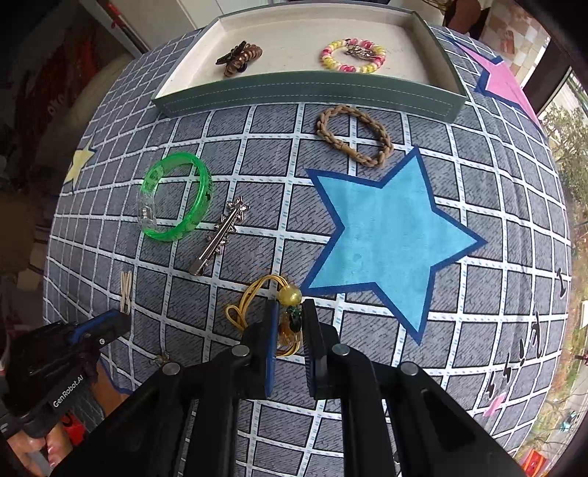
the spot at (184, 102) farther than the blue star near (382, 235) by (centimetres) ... 3.4
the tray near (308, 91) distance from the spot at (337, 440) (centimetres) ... 26.8
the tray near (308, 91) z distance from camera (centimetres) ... 15.0
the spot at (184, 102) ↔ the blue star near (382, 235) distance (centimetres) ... 21.3
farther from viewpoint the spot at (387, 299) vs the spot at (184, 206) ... spot at (184, 206)
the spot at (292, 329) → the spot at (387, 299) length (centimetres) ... 6.2
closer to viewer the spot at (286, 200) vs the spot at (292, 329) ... spot at (292, 329)
